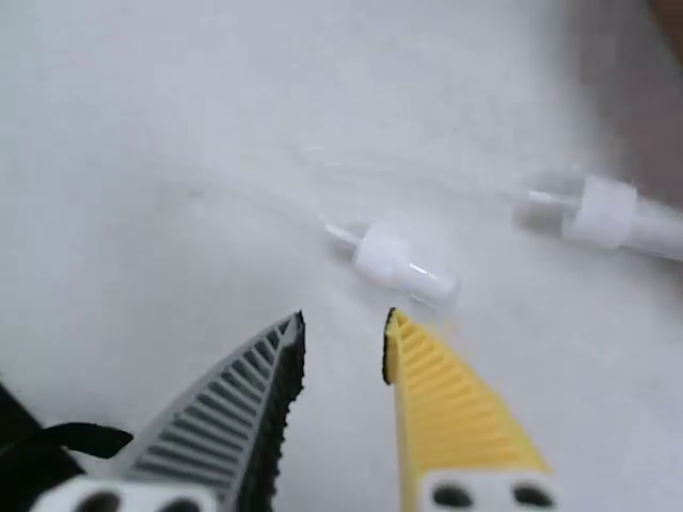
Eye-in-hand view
sensor-to-point at (621, 95) distance ... 18 cm
point-to-point distance the point at (482, 182)–the point at (354, 355) ... 9 cm
distance from the point at (297, 301) to the point at (347, 26) ... 12 cm
camera depth of the point at (347, 26) ... 21 cm
nearer item, the point at (297, 301) vs the point at (600, 142) ... the point at (600, 142)
